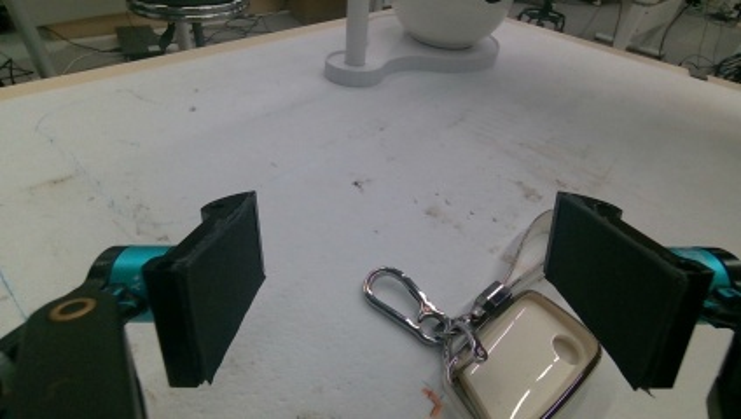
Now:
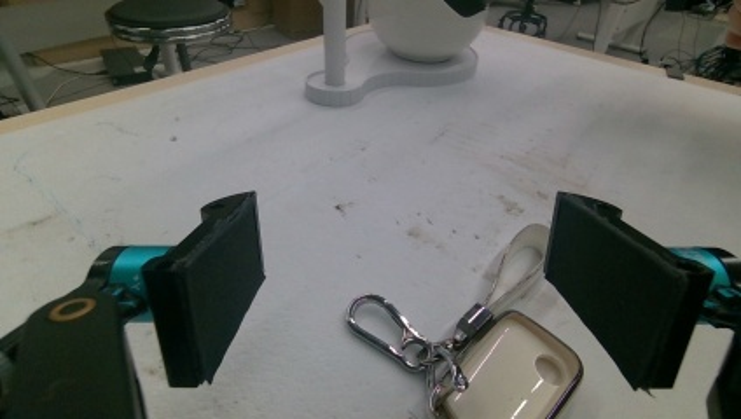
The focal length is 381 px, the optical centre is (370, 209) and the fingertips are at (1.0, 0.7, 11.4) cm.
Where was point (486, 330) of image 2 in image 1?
[504, 309]
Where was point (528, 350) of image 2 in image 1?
[545, 329]
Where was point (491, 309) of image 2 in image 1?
[510, 288]
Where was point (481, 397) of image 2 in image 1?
[497, 372]
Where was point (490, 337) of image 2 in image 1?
[507, 315]
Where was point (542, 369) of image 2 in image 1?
[559, 348]
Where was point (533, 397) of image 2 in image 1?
[550, 374]
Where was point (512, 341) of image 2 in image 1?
[530, 320]
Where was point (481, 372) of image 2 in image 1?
[497, 349]
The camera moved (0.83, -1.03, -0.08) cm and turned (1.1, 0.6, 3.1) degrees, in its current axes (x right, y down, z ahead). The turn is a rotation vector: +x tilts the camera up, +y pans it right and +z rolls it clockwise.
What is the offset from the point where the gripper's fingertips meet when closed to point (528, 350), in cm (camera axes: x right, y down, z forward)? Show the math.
Same point in image 1: (545, 329)
Lens distortion: small
Corrected for the turn = (545, 329) rotated by (-1.1, -0.6, -3.1) degrees = (548, 327)
Disparity in y = 327 − 350 = -23 px
Pixels from centre = 327 − 209 = 118 px
Depth = (focal length × move down − pixels from centre × move ahead) ÷ disparity = (381 × (-1.03) − 118 × (-0.08)) ÷ (-23) = (-392.43 − (-9.44)) ÷ (-23) = -382.99 ÷ (-23) = 16.7 cm
Right of the camera = (x − centre x) × depth ÷ focal length = (528 − 370) × 16.7 ÷ 381 = 6.9 cm
Down from the camera = (y − centre y) × depth ÷ focal length = (350 − 209) × 16.7 ÷ 381 = 6.2 cm
Offset = (right, down, depth) − fingertips = (6.9, 6.2, 16.7) − (1.0, 0.7, 11.4) = (5.9, 5.5, 5.3) cm
Between the fingers? no
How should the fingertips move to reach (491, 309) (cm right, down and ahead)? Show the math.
Same point in image 1: (510, 288)
Lens distortion: small
Corrected for the turn = (510, 288) rotated by (-1.1, -0.6, -3.1) degrees = (510, 288)
Disparity in y = 288 − 309 = -21 px
Pixels from centre = 288 − 209 = 79 px
Depth = (focal length × move down − pixels from centre × move ahead) ÷ disparity = (381 × (-1.03) − 79 × (-0.08)) ÷ (-21) = (-392.43 − (-6.32)) ÷ (-21) = -386.11 ÷ (-21) = 18.4 cm
Right of the camera = (x − centre x) × depth ÷ focal length = (491 − 370) × 18.4 ÷ 381 = 5.8 cm
Down from the camera = (y − centre y) × depth ÷ focal length = (309 − 209) × 18.4 ÷ 381 = 4.8 cm
Offset = (right, down, depth) − fingertips = (5.8, 4.8, 18.4) − (1.0, 0.7, 11.4) = (4.8, 4.1, 7.0) cm
Between the fingers? no
